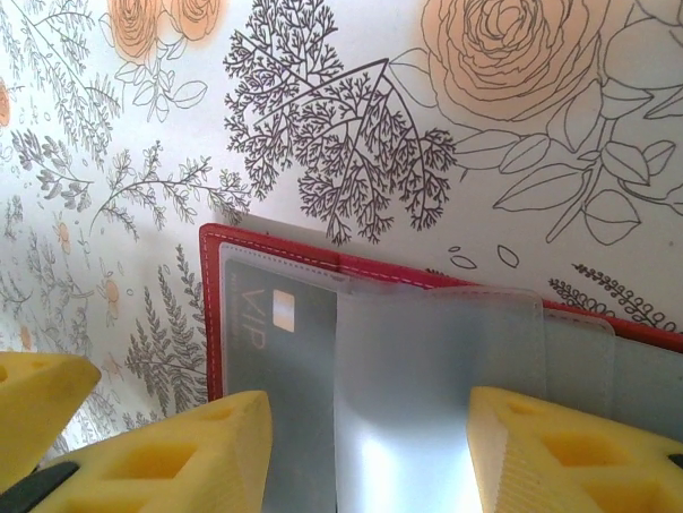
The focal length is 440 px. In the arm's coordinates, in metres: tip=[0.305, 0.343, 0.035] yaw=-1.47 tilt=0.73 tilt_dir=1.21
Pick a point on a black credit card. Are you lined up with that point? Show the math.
Black credit card: at (279, 319)
Where the gripper would land if lowered vertically: (388, 397)
Gap right in the image ≈ -0.041 m
Gap up in the image ≈ 0.009 m
Image right, in the arm's axes = (cos(yaw), sin(yaw)) = (cos(-1.47), sin(-1.47)) = (0.101, -0.995)
Image up, in the arm's axes = (-sin(yaw), cos(yaw)) = (0.995, 0.101)
Move = gap right × image right + gap up × image up = -0.041 × (0.101, -0.995) + 0.009 × (0.995, 0.101) = (0.005, 0.042) m
Goal = tip + move = (0.305, 0.343) + (0.005, 0.042) = (0.310, 0.385) m
Length of the move = √(0.005² + 0.042²) = 0.042 m
Lined up (within 0.02 m)? 0.042 ≥ 0.02, so no
